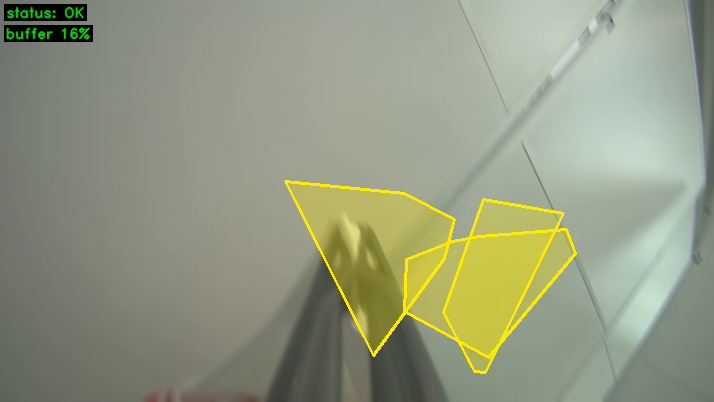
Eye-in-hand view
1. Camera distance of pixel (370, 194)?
44.7 centimeters
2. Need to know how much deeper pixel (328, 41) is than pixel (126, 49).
8.5 centimeters
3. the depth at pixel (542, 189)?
62.4 centimeters
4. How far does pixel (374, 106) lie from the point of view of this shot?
41.0 centimeters
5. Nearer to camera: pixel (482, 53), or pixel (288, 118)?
pixel (288, 118)
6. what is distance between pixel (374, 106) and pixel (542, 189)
46.7 centimeters
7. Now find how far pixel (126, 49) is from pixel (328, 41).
22.6 centimeters
